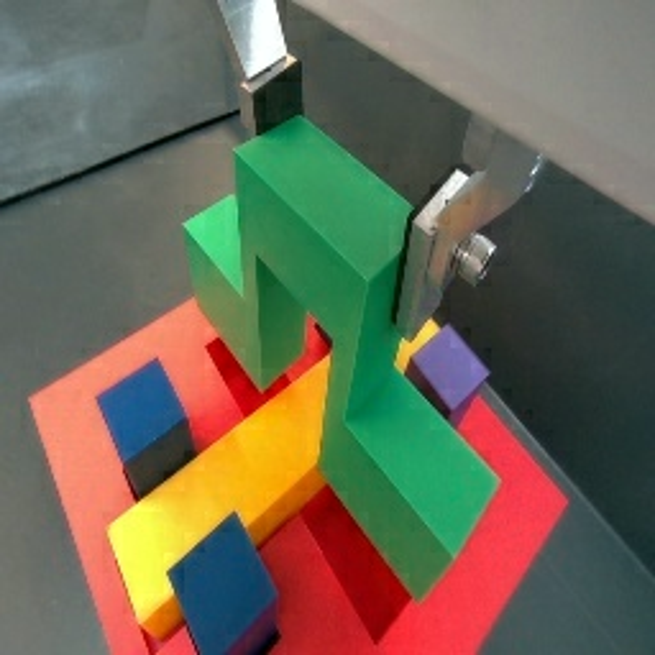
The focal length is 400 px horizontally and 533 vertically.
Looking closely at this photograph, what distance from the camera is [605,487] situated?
0.944 feet

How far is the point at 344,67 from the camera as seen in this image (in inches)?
15.12

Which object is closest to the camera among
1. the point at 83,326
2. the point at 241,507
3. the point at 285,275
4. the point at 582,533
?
the point at 285,275

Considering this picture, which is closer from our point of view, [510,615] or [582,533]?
[510,615]

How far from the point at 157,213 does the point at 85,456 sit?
0.737ft

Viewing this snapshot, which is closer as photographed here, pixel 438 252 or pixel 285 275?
pixel 438 252

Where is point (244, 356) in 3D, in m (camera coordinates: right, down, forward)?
(-0.040, 0.012, 0.209)

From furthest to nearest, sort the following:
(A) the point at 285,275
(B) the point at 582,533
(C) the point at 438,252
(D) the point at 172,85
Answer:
(D) the point at 172,85 > (B) the point at 582,533 > (A) the point at 285,275 > (C) the point at 438,252

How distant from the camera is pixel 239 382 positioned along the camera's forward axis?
28.9 centimetres

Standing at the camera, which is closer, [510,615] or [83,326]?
[510,615]

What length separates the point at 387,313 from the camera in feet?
0.429

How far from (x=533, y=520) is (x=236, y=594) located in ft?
0.576

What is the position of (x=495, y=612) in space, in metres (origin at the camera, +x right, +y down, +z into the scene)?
(0.090, 0.110, 0.203)

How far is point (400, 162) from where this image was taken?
0.360 metres

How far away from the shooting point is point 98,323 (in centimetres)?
32.5

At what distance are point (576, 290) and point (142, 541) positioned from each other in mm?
292

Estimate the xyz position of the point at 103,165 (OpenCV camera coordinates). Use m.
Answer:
(-0.229, -0.129, 0.419)

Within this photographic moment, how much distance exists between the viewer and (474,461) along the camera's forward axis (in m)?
0.149

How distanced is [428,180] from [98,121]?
13.26 inches

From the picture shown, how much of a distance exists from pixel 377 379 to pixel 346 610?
0.099m

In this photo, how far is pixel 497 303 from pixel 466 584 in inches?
6.87

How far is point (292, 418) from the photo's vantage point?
0.699ft

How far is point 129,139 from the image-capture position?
42.5cm
